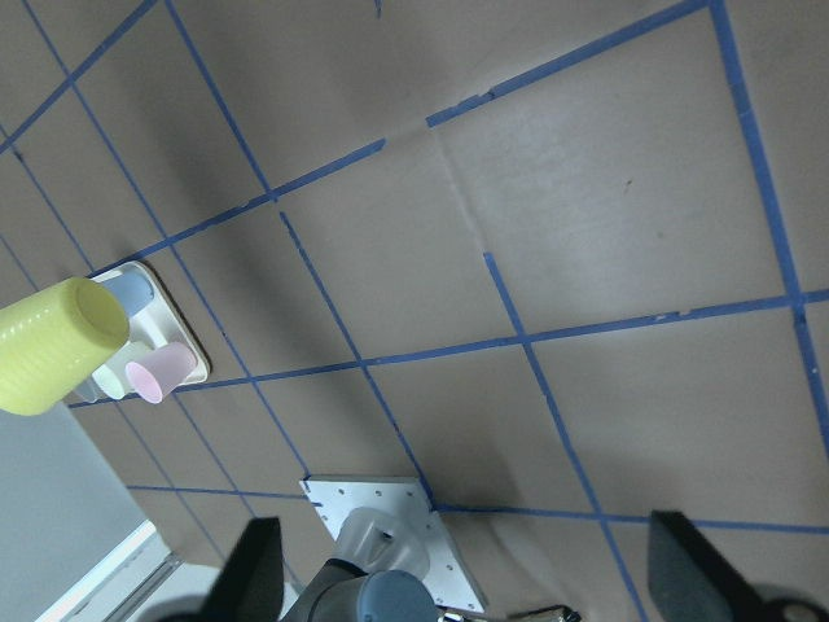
I'm curious how wide the IKEA cup at (162, 369) is. Report lengths in m.
0.065 metres
Okay, and how long is the IKEA cup at (162, 369), in m?
0.097 metres
Camera-to-IKEA cup at (162, 369) range, in m?
0.915 metres
